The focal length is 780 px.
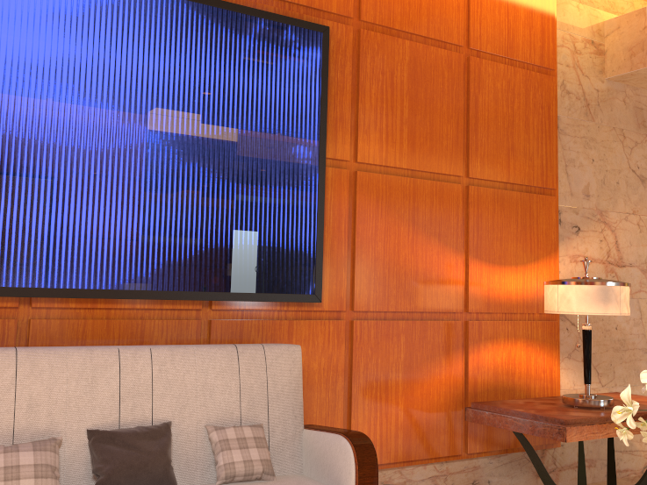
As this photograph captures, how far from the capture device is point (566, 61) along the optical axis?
16.9 ft

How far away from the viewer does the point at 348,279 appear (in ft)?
13.6

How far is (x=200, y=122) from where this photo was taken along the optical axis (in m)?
3.68

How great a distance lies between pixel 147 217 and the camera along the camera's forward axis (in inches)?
139

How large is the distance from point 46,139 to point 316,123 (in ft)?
4.37

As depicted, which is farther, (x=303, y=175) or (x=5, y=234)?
(x=303, y=175)

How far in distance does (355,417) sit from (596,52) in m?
3.10

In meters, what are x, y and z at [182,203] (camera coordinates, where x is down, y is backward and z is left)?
(-0.18, -3.62, 0.65)

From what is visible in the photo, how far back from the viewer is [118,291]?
136 inches

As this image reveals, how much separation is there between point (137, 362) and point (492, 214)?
2.37 metres

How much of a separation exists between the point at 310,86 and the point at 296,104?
5.4 inches

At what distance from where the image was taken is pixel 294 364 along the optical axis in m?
3.63

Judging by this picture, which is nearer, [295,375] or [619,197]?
[295,375]

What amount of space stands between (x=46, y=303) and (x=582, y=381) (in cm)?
340

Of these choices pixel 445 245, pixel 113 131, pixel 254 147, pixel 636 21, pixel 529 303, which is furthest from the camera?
pixel 636 21

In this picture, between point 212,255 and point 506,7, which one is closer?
point 212,255

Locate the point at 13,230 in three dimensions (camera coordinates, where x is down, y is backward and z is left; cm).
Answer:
(-5, -324, 126)

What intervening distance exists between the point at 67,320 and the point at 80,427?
1.66ft

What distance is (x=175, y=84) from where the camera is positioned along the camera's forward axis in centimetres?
362

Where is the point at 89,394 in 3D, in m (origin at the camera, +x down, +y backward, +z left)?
(0.59, -3.14, 0.91)

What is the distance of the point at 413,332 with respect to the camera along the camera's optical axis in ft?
14.2

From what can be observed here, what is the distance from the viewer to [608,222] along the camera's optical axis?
208 inches

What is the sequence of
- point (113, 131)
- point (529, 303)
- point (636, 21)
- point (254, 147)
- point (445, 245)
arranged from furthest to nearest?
1. point (636, 21)
2. point (529, 303)
3. point (445, 245)
4. point (254, 147)
5. point (113, 131)
